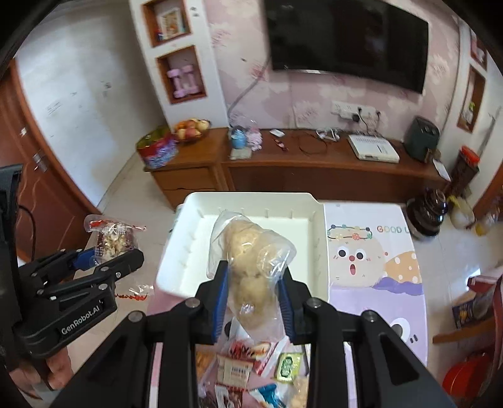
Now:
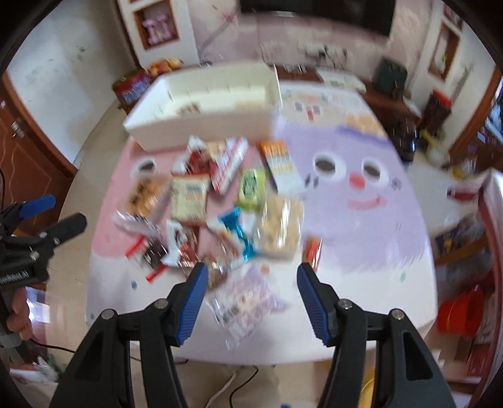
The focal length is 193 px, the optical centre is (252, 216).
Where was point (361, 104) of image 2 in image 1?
[403, 230]
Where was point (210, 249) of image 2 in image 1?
[250, 405]
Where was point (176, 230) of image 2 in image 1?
[224, 396]
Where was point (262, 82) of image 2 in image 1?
[305, 213]
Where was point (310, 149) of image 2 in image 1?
hidden
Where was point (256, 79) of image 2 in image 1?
[299, 209]
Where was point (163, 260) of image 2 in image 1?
out of view
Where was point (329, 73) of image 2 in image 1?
[363, 143]
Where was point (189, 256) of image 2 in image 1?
out of view
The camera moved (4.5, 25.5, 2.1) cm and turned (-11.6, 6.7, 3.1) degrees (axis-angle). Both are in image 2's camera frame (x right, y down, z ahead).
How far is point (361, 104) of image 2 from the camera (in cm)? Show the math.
In image 1: (403, 230)
Lens distortion: too large to triangulate
Depth by eye ≈ 41.7 cm
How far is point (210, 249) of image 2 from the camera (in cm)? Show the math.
In image 1: (250, 405)
Lens distortion: too large to triangulate
Depth by eye ≈ 27.1 cm
